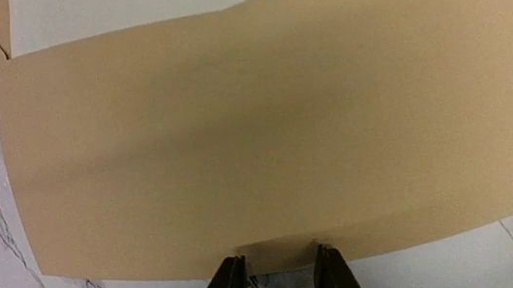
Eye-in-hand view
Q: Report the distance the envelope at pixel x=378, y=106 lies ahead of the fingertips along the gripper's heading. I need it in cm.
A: It's 1.9 cm.
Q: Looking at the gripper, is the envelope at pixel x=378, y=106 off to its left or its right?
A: Hmm, right.
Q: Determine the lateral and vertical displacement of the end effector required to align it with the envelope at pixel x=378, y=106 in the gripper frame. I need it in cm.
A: Shift 2.9 cm right and 4.7 cm up.
